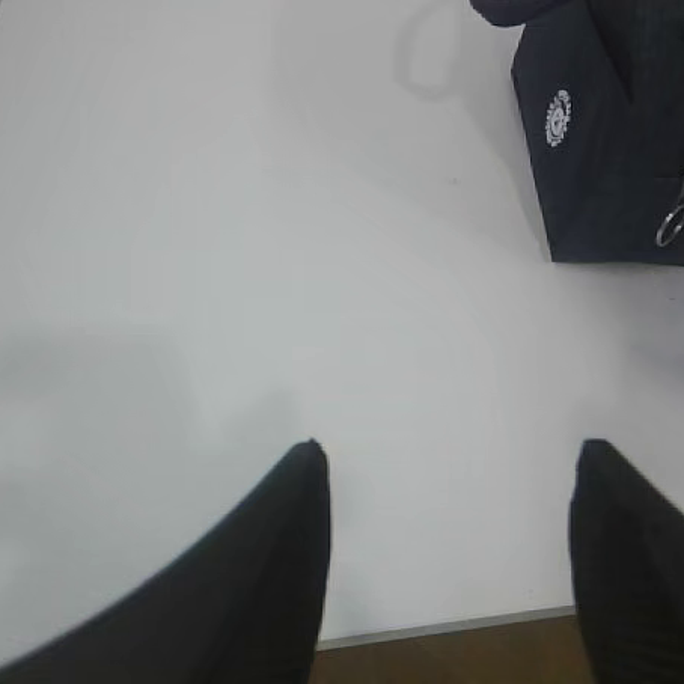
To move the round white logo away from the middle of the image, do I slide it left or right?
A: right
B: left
A
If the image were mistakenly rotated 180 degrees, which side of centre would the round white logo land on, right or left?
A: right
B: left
B
